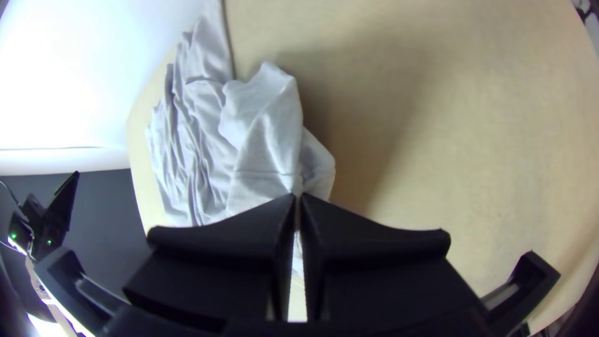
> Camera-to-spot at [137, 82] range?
Approximately 20 inches.
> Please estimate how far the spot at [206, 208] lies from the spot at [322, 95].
The distance is about 10 inches.
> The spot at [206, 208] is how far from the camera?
12 inches or so.
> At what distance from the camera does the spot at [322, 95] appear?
Somewhere near 9 inches.
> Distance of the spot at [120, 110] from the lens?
It's roughly 22 inches from the lens.
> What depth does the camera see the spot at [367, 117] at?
I'd say 8 inches.
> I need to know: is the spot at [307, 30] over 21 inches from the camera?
no
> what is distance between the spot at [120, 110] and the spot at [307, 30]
Around 28 inches.
